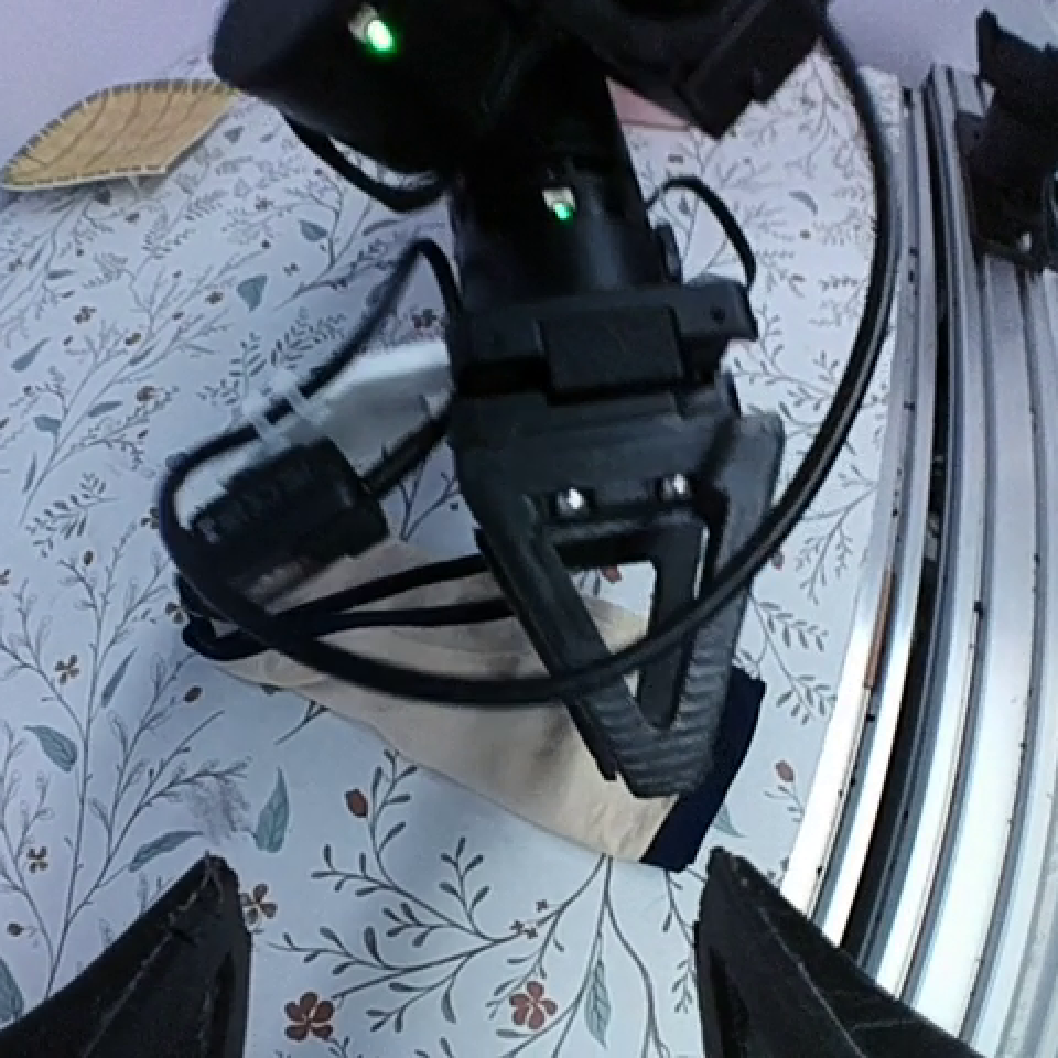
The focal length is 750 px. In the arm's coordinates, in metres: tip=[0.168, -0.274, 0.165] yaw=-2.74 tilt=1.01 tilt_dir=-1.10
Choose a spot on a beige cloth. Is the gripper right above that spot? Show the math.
Beige cloth: at (523, 759)
Where the gripper would land: (527, 924)
Offset right in the image ~ 0.000 m
Offset up in the image ~ 0.059 m
Image right, in the arm's axes = (cos(yaw), sin(yaw)) = (cos(-2.74), sin(-2.74)) = (-0.920, -0.391)
Image up, in the arm's axes = (-sin(yaw), cos(yaw)) = (0.391, -0.920)
Move = offset right * image right + offset up * image up = 0.000 * (-0.920, -0.391) + 0.059 * (0.391, -0.920) = (0.023, -0.054) m
New position = tip + move = (0.168, -0.274) + (0.023, -0.054) = (0.191, -0.328) m
Distance to move = sqrt(0.023**2 + (-0.054)**2) = 0.059 m
Lined up (within 0.02 m)? 0.059 >= 0.02, so no
